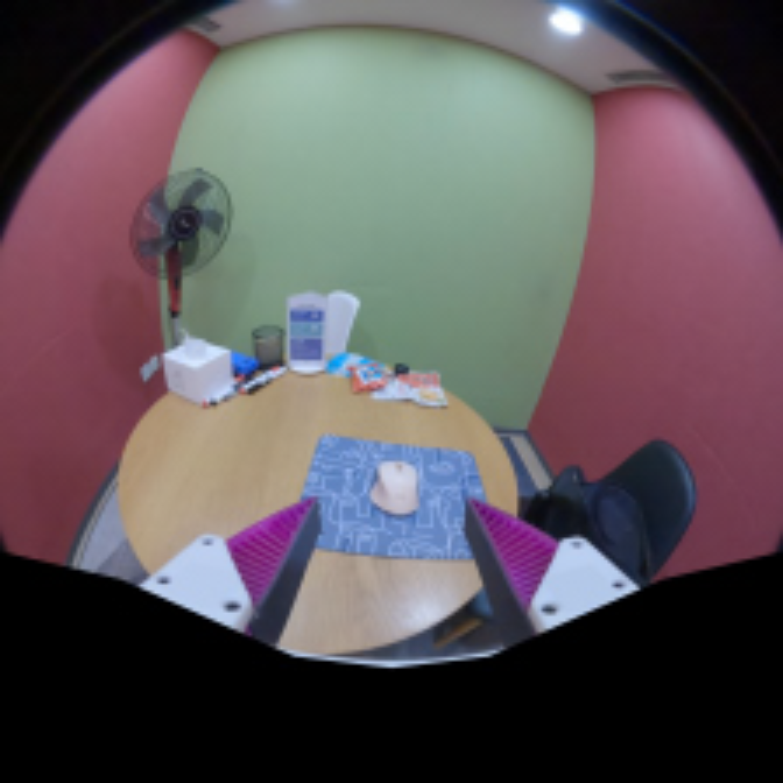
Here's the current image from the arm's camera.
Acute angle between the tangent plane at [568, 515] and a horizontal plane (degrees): 78 degrees
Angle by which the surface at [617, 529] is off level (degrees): 33 degrees
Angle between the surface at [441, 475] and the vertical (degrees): 89 degrees
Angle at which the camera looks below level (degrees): 29 degrees
